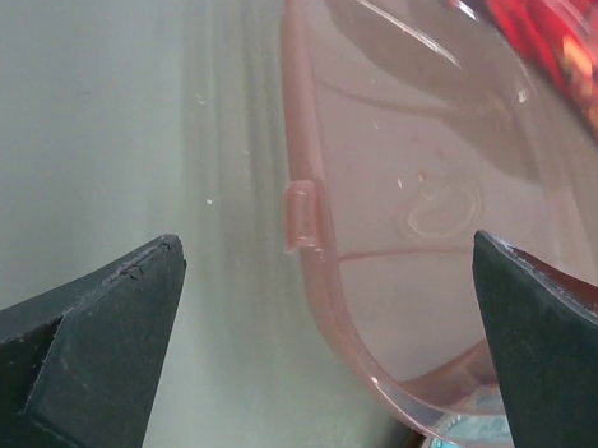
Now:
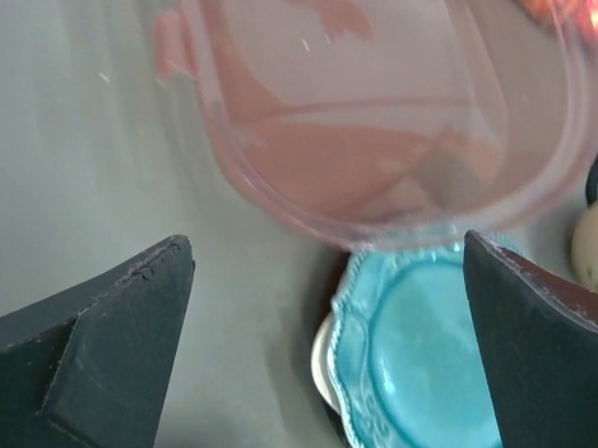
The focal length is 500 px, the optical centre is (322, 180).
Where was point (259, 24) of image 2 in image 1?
[358, 161]
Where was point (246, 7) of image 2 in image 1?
[348, 142]
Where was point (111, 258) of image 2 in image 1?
[193, 396]
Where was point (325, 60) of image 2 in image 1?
[417, 201]
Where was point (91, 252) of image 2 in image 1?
[175, 387]
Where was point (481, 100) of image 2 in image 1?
[566, 253]
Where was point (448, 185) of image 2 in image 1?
hidden
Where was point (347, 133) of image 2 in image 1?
[432, 280]
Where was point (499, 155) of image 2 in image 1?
hidden
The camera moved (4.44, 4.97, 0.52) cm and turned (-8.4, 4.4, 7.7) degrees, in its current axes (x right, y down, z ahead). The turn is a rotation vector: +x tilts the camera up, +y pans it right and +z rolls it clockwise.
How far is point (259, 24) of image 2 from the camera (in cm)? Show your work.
Match in image 1: (358, 161)
Lens distortion: small
Corrected for the turn = (358, 161) rotated by (8.4, -4.4, -7.7) degrees = (312, 85)
Disparity in y = 85 − 24 = 61 px
Pixels from centre = 85 − 180 = -95 px
Depth = (focal length × move down − pixels from centre × move ahead) ÷ disparity = (500 × 4.97 − (-95) × 0.52) ÷ 61 = (2485 − (-49.4)) ÷ 61 = 2534.4 ÷ 61 = 41.5 cm
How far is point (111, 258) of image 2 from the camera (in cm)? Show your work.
Match in image 1: (193, 396)
Lens distortion: small
Corrected for the turn = (193, 396) rotated by (8.4, -4.4, -7.7) degrees = (184, 334)
Disparity in y = 334 − 258 = 76 px
Pixels from centre = 334 − 180 = 154 px
Depth = (focal length × move down − pixels from centre × move ahead) ÷ disparity = (500 × 4.97 − 154 × 0.52) ÷ 76 = (2485 − 80.08) ÷ 76 = 2404.92 ÷ 76 = 31.6 cm
